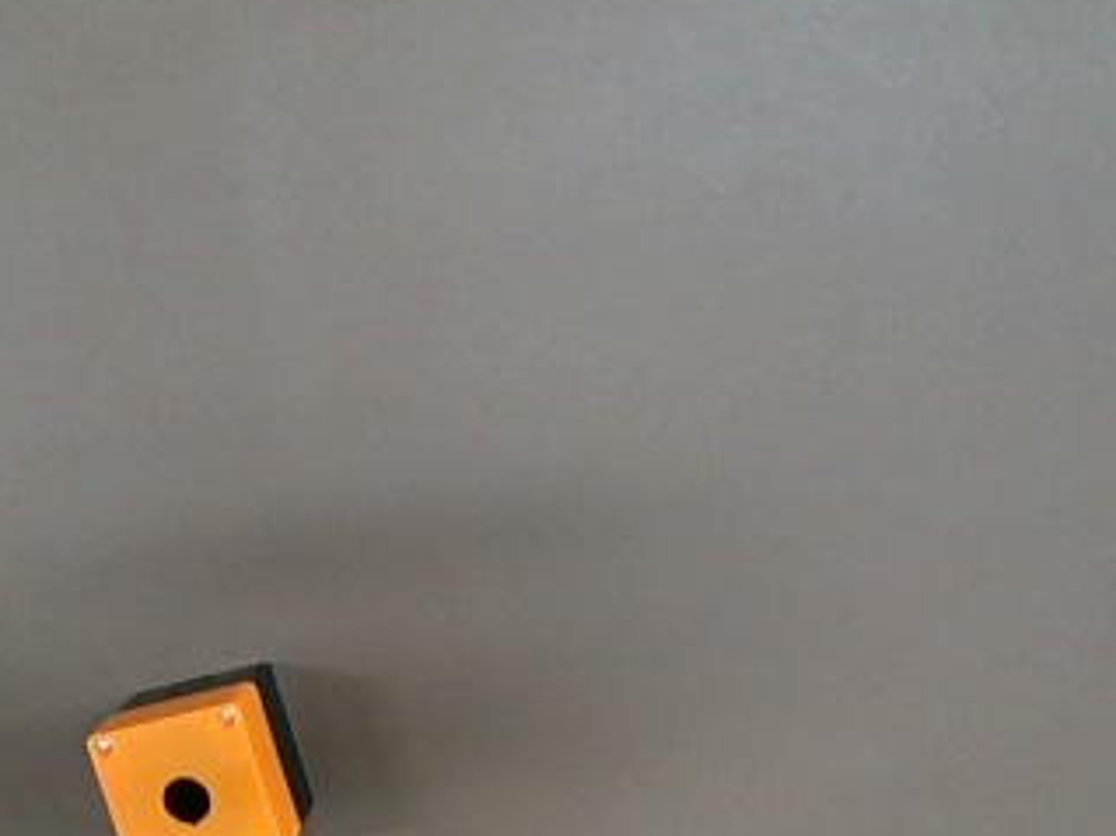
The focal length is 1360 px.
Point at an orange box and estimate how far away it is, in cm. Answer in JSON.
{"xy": [197, 764], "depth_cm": 59.4}
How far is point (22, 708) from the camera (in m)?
0.659
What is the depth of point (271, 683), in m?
0.643
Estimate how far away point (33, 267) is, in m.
0.614
